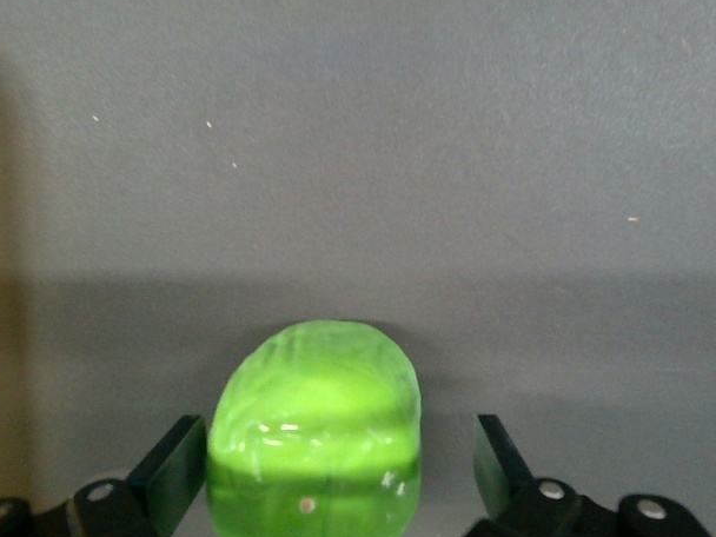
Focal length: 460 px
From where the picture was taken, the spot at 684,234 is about 17.5 cm away.
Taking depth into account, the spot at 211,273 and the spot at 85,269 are 5.0 cm apart.
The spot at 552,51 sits 16.6 cm from the camera.
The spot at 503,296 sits 17.9 cm from the camera.
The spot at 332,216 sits 17.5 cm from the camera.
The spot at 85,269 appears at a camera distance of 17.9 cm.
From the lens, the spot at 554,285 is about 17.9 cm away.
